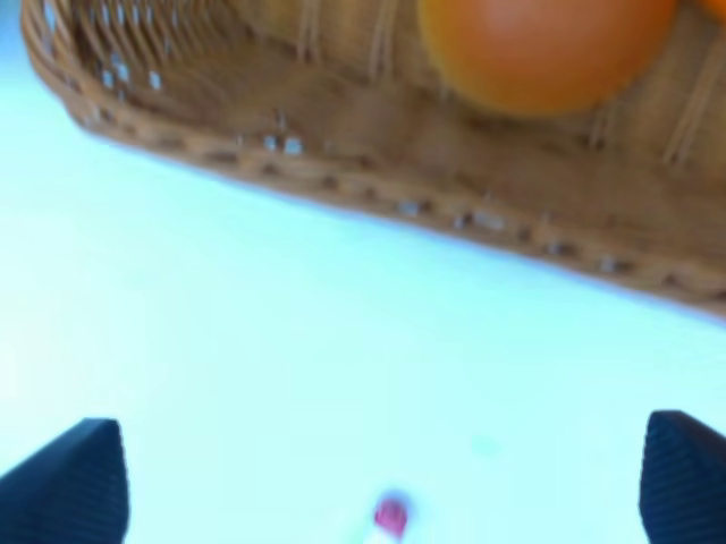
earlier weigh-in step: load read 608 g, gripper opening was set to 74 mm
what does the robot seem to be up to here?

probably moving fruit or handling nearby items

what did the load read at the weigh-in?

608 g

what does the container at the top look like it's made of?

woven wicker or similar

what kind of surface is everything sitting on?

it's a plain, pale surface that looks white with a bluish tint.

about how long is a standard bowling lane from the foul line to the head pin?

it's 60 feet, or about 18.3 metres.

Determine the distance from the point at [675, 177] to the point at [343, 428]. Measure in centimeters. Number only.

14.5

